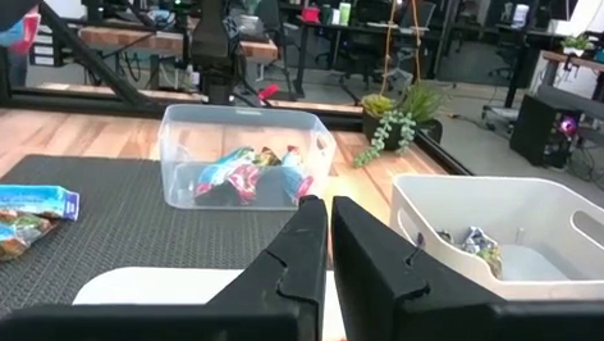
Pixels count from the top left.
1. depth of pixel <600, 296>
The range from the camera to pixel <600, 296> is 33.3cm.
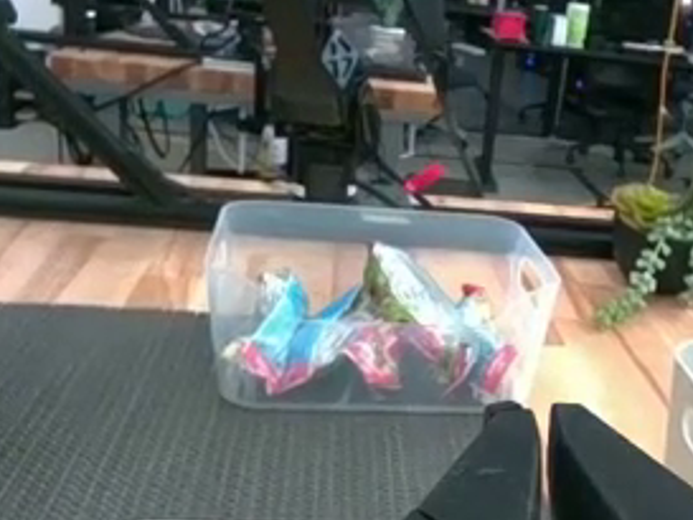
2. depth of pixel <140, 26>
The range from the camera to pixel <140, 26> is 208.9cm.
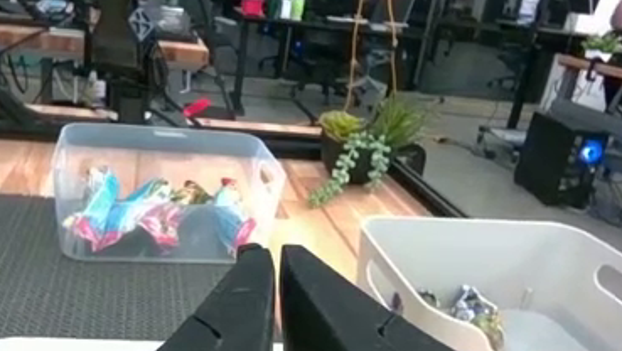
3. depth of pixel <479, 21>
The range from the camera to pixel <479, 21> is 440.5cm.
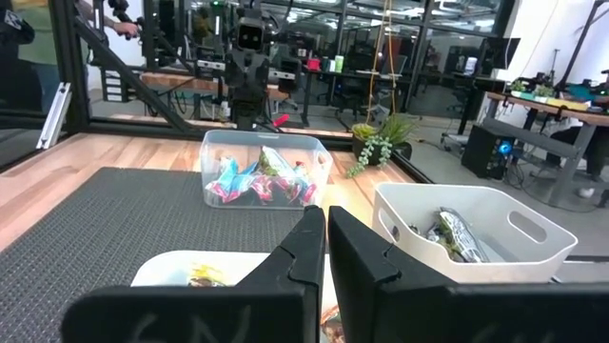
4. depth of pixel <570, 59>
The range from the camera to pixel <570, 59> is 342.3cm.
